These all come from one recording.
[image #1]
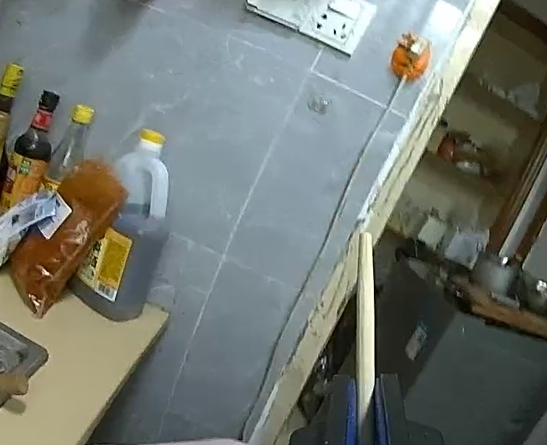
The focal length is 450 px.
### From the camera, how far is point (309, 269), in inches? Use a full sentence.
Along the camera's viewing axis, point (309, 269) is 26.4 inches out.

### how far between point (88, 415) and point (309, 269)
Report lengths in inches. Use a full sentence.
The Euclidean distance from point (88, 415) to point (309, 269) measures 15.2 inches.

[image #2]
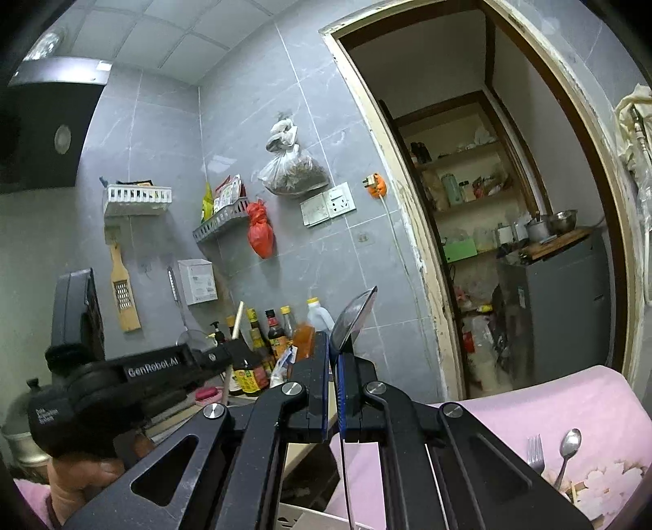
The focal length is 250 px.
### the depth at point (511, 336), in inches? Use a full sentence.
Measured from the camera, point (511, 336) is 44.8 inches away.

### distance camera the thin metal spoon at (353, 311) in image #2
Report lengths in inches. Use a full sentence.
By my estimate, the thin metal spoon at (353, 311) in image #2 is 4.5 inches from the camera.

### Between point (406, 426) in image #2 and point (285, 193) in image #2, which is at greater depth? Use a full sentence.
Of the two, point (406, 426) in image #2 and point (285, 193) in image #2, the farther is point (285, 193) in image #2.

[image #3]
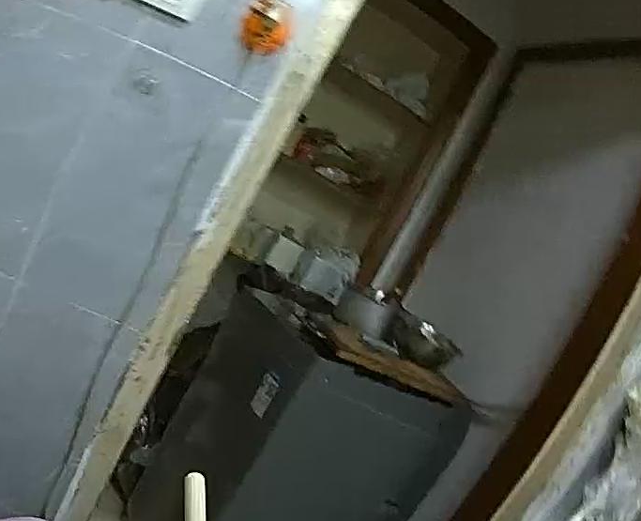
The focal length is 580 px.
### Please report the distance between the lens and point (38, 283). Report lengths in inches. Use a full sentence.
Measured from the camera, point (38, 283) is 23.3 inches away.

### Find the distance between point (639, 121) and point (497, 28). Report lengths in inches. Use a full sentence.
The Euclidean distance from point (639, 121) to point (497, 28) measures 34.8 inches.

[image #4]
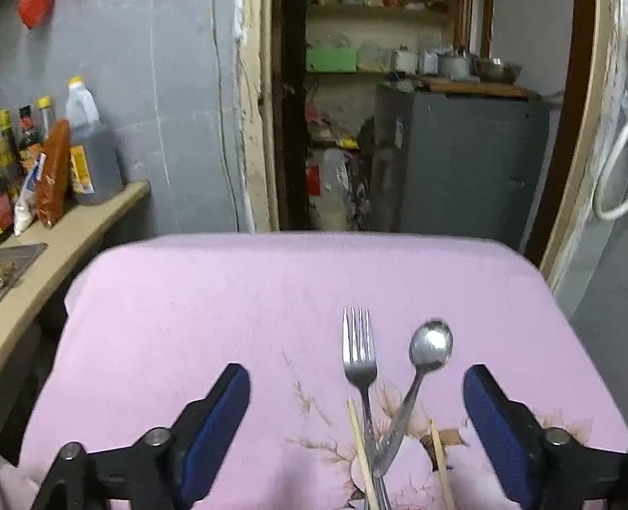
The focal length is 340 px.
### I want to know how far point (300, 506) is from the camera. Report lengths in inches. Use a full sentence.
Point (300, 506) sits 6.1 inches from the camera.

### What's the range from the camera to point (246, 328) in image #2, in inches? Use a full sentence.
The distance from the camera to point (246, 328) in image #2 comes out to 35.8 inches.

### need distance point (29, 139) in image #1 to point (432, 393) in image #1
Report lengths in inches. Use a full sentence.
The 3D distance between point (29, 139) in image #1 and point (432, 393) in image #1 comes to 42.7 inches.

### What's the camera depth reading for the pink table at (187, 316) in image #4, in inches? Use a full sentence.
The distance between the lens and the pink table at (187, 316) in image #4 is 11.0 inches.

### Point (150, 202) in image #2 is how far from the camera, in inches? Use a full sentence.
Looking through the camera, point (150, 202) in image #2 is about 25.4 inches away.

